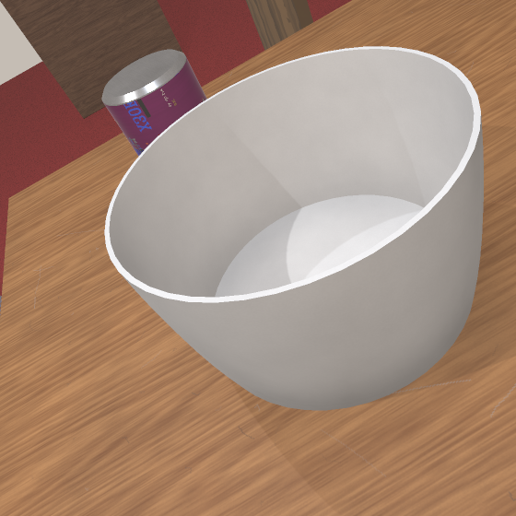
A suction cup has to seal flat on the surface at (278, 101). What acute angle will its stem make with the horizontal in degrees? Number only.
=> 2
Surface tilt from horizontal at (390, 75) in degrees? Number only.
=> 89
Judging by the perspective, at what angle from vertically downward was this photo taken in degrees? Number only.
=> 49
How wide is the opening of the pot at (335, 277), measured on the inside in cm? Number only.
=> 18.0
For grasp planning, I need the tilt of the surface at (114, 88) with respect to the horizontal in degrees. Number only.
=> 0
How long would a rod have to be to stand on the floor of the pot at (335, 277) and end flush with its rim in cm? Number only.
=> 10.3
